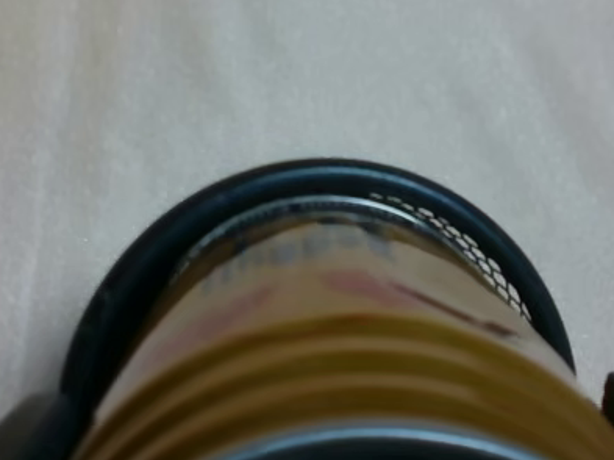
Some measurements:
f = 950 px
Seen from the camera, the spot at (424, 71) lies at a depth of 0.257 m.
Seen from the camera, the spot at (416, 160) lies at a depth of 0.258 m.
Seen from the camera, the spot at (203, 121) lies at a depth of 0.250 m.
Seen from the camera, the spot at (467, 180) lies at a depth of 0.260 m.
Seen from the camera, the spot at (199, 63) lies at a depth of 0.249 m.
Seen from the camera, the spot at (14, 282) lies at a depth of 0.245 m.
